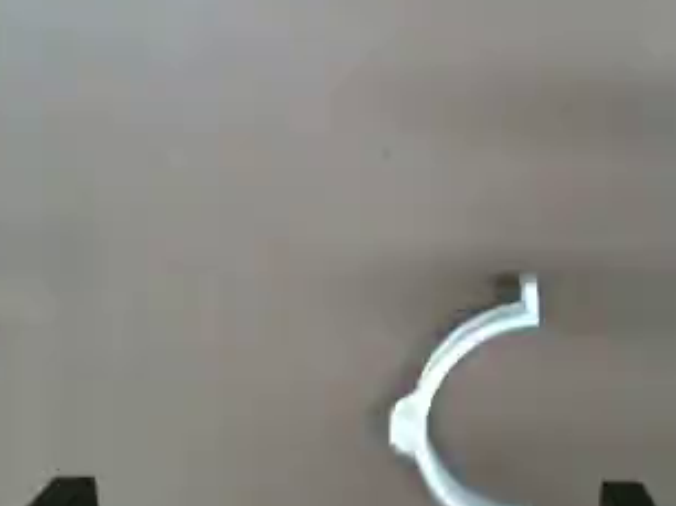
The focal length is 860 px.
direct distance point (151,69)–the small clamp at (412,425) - 21.2 cm
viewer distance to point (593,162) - 39.5 cm
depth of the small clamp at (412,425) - 42.7 cm
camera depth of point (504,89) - 39.0 cm
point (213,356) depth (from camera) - 43.1 cm
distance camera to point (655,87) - 38.5 cm
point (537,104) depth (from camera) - 39.1 cm
